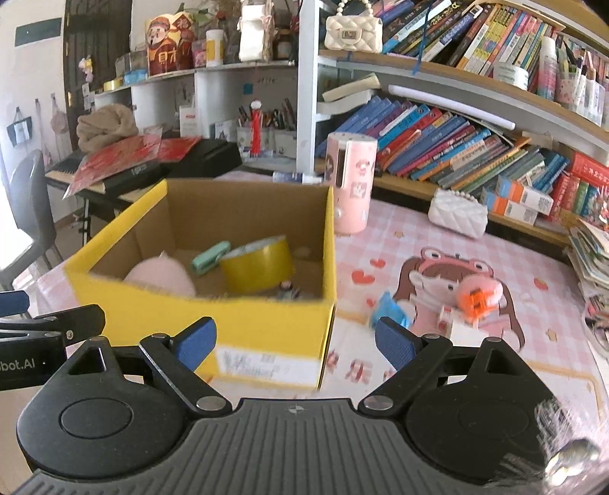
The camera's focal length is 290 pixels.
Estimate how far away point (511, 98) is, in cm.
43.6
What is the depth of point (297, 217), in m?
0.373
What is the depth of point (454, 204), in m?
0.488
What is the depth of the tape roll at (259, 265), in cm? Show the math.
Physical size ≈ 7.9 cm
Edges: (224, 277), (291, 257)
Size in pixels = √((291 − 224)² + (277 − 257)²) = 70 px
Distance = focal length × physical size / size in pixels = 290 × 7.9 / 70 = 32.7 cm
